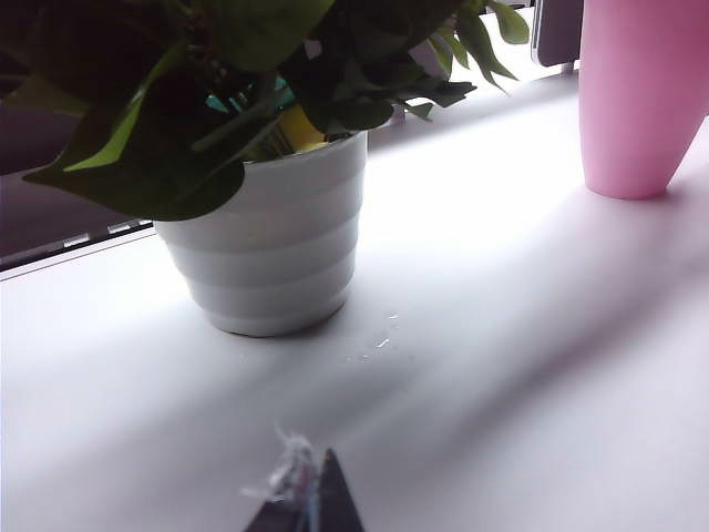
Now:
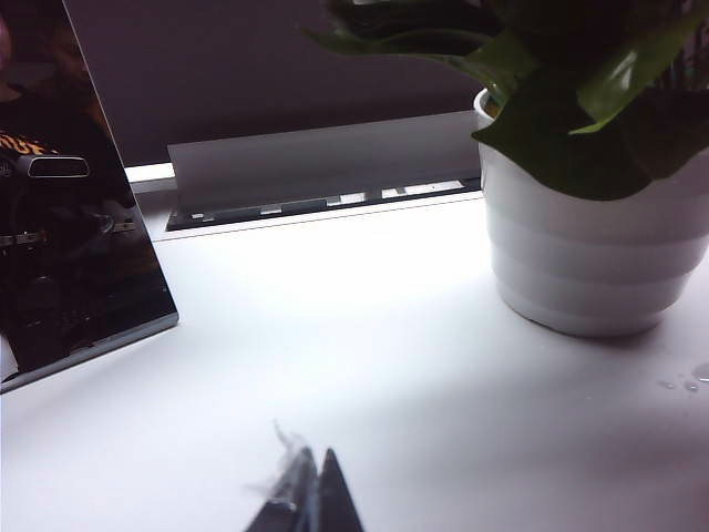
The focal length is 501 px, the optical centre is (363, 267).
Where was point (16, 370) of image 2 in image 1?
out of view
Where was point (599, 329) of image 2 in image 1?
[289, 326]
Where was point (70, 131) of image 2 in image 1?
out of view
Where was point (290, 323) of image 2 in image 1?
out of view
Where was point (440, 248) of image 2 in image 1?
[149, 282]
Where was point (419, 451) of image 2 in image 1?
[108, 501]
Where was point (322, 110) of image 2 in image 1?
[2, 157]
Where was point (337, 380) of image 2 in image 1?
[20, 455]
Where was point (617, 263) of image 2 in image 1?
[276, 265]
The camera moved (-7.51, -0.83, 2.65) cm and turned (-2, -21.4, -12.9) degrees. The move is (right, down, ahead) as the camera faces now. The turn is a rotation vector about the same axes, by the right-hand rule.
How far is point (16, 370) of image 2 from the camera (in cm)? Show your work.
In image 1: out of view, so can't triangulate
Depth by eye ≈ 31.1 cm
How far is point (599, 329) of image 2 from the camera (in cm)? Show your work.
In image 1: (289, 326)
Lens distortion: small
With the camera's turn undone = (289, 326) rotated by (2, 21.4, 12.9) degrees = (467, 312)
Disparity in x = 467 − 599 = -132 px
Pixels from centre = 467 − 363 = 104 px
Depth = (focal length × move right − pixels from centre × move ahead) / disparity = (501 × (-7.51) − 104 × 2.65) / (-132) = (-3762.51 − 275.6) / (-132) = -4038.11 / (-132) = 30.6 cm
